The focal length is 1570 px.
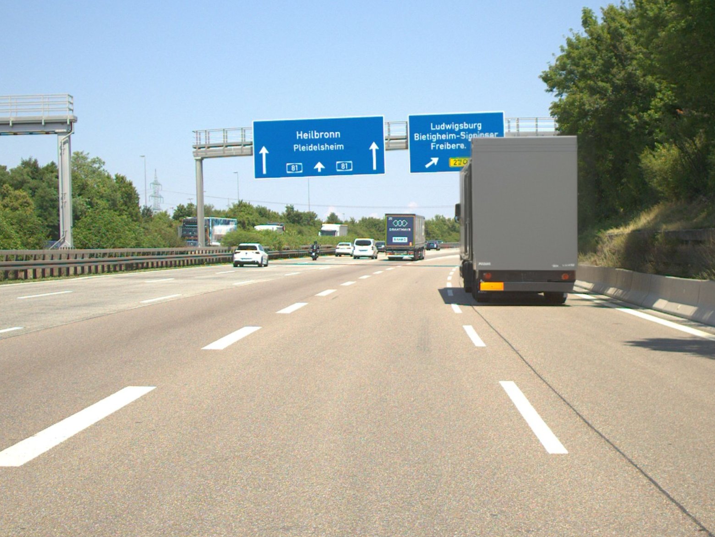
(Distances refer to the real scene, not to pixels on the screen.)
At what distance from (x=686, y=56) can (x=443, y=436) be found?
91.3 ft

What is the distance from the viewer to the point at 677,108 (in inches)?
2319

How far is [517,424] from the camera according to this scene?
13.7 metres

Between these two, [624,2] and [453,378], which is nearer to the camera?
[453,378]

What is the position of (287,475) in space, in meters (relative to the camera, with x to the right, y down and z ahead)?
(-0.47, 1.38, 10.55)

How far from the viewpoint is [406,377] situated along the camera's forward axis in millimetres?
18467

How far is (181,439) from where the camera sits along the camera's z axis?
489 inches

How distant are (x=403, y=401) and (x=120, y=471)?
17.4ft

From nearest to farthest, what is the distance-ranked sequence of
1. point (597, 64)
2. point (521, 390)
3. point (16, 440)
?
point (16, 440) < point (521, 390) < point (597, 64)

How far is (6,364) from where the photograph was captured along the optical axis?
19.5 meters

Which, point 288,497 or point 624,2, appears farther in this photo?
point 624,2

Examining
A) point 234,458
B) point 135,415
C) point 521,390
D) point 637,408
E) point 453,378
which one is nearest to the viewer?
point 234,458

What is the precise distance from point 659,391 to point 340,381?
3.55 meters

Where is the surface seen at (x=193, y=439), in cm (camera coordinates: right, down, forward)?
(-130, 134, 1242)

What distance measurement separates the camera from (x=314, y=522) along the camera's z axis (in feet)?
28.9

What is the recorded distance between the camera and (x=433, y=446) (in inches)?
483

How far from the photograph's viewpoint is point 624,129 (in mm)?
64401

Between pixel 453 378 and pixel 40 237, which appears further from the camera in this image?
pixel 40 237

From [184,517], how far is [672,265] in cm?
3726

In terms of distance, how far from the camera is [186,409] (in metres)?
14.6

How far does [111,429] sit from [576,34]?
56697 mm

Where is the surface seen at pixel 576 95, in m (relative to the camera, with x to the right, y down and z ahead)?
(9.56, -7.52, 68.76)

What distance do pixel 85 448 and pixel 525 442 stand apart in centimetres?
342
